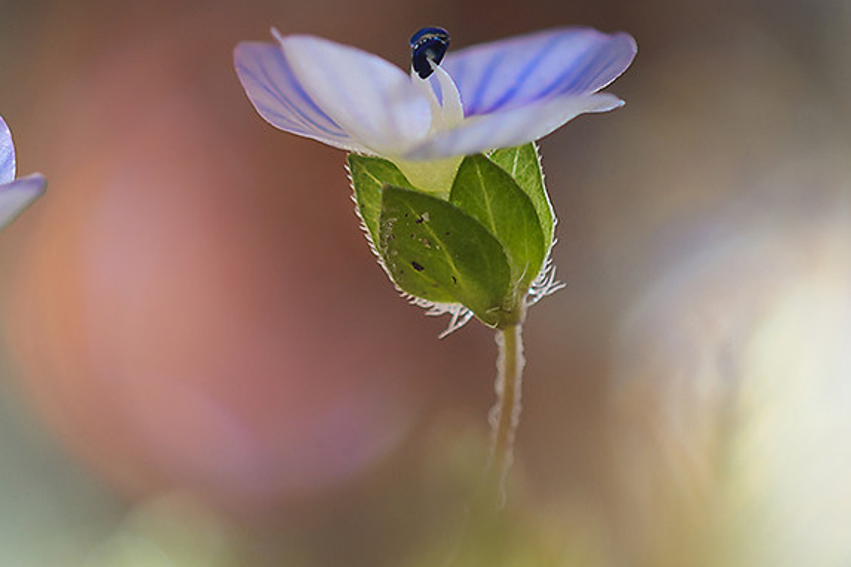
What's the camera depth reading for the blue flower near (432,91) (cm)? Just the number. 5.0
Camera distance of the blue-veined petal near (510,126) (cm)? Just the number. 4.5
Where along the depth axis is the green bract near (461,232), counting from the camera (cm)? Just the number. 4.9
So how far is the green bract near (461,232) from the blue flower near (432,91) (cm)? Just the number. 0.4
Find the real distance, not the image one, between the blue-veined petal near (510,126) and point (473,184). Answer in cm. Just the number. 0.5
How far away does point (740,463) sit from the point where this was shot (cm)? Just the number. 6.9
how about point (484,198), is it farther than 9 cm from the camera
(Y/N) N
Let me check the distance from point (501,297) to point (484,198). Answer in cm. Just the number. 0.3
